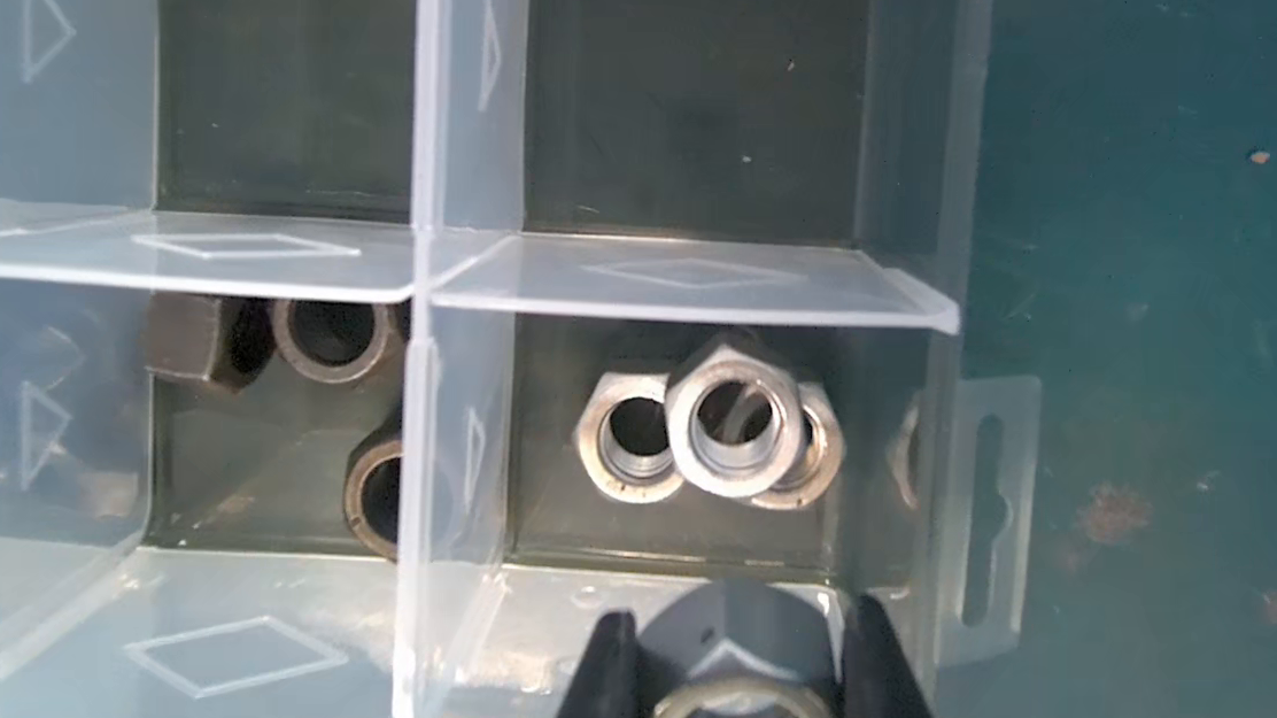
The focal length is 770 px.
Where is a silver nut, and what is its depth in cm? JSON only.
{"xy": [620, 434], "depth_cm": 15.5}
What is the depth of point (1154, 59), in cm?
15.5
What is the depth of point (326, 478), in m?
0.160
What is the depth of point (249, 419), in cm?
15.8
